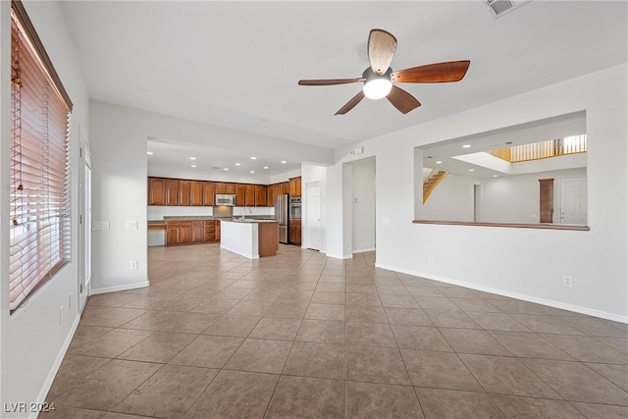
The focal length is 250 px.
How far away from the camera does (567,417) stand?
1431 millimetres

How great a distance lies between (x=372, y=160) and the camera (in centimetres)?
569

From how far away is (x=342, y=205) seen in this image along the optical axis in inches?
236

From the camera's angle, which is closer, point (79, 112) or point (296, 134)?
point (79, 112)

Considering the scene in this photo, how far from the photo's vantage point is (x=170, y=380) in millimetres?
1723

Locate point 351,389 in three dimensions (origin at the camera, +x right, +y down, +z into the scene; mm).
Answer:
(254, 1209, 1650)

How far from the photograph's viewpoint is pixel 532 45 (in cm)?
235

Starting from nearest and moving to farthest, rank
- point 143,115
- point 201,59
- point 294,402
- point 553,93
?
point 294,402 → point 201,59 → point 553,93 → point 143,115

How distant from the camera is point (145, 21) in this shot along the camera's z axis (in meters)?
2.04

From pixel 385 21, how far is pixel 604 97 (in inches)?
109

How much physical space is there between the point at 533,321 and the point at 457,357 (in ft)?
4.49

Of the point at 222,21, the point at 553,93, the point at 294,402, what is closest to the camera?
the point at 294,402

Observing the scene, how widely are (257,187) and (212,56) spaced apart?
7.96 metres

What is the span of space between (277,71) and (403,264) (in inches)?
153

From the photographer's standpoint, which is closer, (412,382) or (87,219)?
(412,382)

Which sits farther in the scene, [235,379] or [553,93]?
[553,93]

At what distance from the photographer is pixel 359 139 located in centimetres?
540

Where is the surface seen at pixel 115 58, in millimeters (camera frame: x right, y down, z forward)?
(-2074, -1577, 2559)

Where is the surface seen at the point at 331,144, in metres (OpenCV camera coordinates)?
(0.41, -1.53, 5.79)

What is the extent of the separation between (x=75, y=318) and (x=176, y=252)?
4786 mm

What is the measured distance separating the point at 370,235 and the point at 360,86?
4.76 metres

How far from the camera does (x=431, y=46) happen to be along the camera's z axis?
2.35 m

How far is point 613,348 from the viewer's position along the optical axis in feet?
6.99
